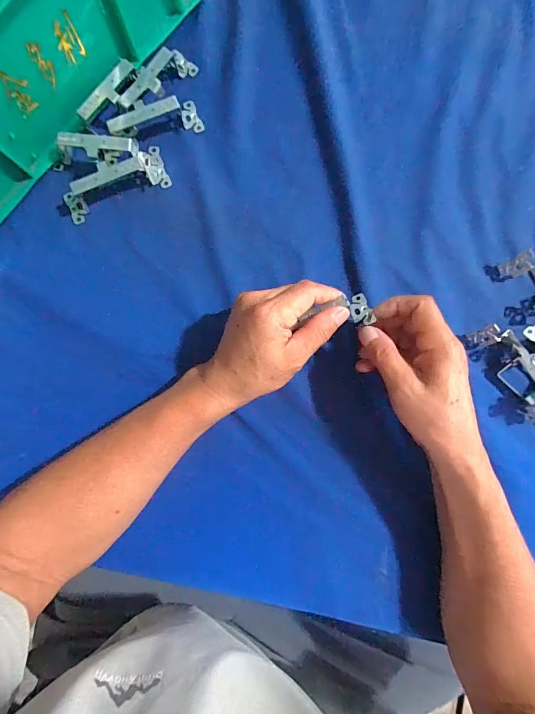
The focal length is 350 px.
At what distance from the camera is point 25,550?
0.260 metres

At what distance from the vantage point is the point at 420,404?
0.911 ft

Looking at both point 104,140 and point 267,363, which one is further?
point 104,140

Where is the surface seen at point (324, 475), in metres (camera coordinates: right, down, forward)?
(0.057, 0.118, 0.349)

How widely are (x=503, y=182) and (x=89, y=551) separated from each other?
52.1 centimetres

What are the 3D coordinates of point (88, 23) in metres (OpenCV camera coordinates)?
(-0.154, -0.286, 0.301)

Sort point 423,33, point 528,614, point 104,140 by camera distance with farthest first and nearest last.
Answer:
point 423,33, point 104,140, point 528,614

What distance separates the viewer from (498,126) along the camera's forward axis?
1.191ft

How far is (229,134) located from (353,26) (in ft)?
0.552

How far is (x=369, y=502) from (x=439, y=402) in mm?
135

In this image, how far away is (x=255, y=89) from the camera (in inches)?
14.19

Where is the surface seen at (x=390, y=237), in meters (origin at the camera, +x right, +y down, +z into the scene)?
(0.124, -0.121, 0.356)

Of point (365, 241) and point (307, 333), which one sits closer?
point (307, 333)

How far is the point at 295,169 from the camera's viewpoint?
1.174ft

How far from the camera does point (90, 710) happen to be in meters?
0.194

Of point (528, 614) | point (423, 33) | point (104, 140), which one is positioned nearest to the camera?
point (528, 614)

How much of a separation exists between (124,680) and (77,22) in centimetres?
49.5

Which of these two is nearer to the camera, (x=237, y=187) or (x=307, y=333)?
(x=307, y=333)

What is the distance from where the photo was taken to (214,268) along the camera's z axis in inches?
14.05

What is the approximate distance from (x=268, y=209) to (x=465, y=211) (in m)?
0.203

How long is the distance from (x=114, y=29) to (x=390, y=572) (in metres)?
0.570

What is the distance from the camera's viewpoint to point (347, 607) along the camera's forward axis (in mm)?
347

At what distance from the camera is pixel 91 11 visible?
0.972 feet
